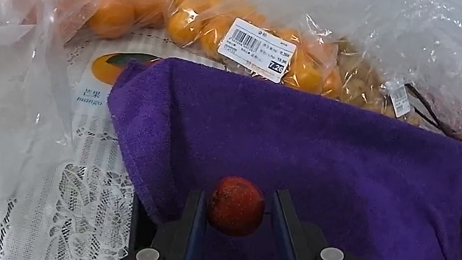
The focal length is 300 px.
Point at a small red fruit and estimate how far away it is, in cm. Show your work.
Pixel: (235, 205)
Endpoints: (212, 192), (261, 223)
Span in pixels = √((261 - 212)² + (223 - 192)²) = 58 px
Physical span ≈ 2.2 cm
Depth = focal length · physical span / span in pixels = 300 · 2.2 / 58 = 11.4 cm
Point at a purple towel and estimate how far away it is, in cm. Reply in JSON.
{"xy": [321, 154], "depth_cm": 21.1}
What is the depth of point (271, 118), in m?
0.195
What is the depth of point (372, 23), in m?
0.296
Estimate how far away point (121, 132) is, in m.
0.135
